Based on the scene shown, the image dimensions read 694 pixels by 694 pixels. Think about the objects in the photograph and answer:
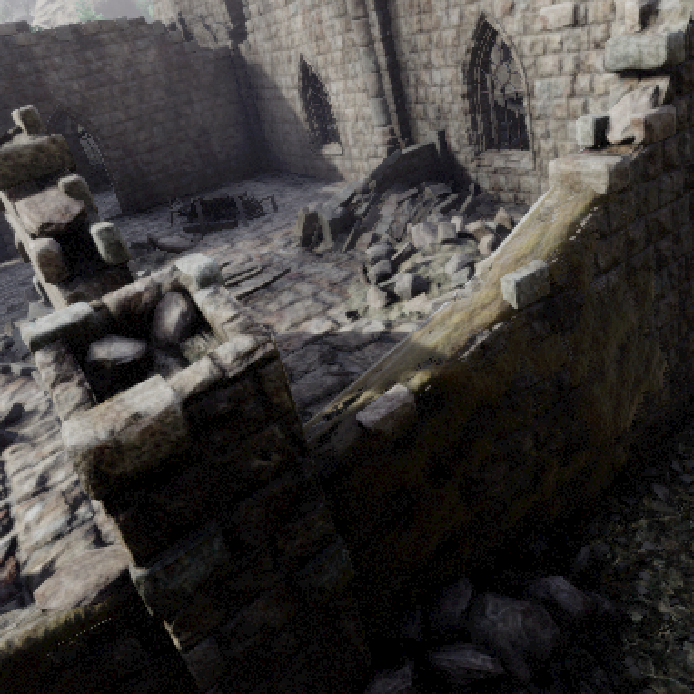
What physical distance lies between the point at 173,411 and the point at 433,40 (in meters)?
12.5

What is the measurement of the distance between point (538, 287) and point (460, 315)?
90cm

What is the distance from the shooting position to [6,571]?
6.66 meters

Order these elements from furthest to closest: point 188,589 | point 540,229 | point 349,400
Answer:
point 540,229, point 349,400, point 188,589

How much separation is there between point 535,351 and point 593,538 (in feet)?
9.27

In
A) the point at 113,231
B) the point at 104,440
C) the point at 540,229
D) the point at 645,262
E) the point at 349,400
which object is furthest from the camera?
the point at 645,262

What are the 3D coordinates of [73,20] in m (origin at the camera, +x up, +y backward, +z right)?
(39.70, -69.52, -32.90)

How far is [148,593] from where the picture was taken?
13.4 ft

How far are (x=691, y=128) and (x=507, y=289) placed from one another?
341 centimetres

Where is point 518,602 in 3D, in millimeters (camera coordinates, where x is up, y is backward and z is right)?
(-2569, -6091, 1775)

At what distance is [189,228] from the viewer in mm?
17939

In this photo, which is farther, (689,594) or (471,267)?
(471,267)

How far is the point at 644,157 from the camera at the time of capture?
6.36 m

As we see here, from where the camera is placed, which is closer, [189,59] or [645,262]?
[645,262]

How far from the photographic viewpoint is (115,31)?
20.1 metres

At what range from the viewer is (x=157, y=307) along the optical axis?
4654 millimetres

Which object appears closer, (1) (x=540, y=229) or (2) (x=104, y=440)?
(2) (x=104, y=440)

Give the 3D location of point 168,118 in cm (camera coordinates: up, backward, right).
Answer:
(872, -2186, -672)

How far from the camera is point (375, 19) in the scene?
13.9 metres

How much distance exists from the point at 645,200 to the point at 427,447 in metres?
4.02

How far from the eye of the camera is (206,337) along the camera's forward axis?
14.9 ft

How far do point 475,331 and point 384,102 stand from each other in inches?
443

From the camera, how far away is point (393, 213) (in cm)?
1311
